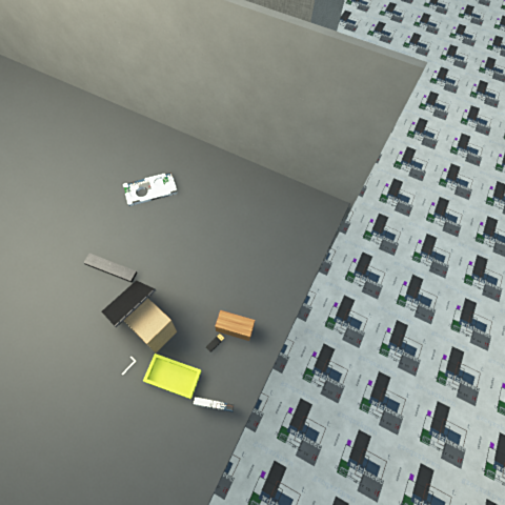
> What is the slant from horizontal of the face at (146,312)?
0 degrees
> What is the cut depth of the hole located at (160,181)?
0.9 cm
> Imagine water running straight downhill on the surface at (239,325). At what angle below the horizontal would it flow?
0 degrees
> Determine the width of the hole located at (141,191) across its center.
3.7 cm
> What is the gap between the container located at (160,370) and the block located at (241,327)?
10.0 cm
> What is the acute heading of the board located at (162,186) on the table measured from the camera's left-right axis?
20 degrees
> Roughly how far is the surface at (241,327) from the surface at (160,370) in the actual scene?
21.2 cm
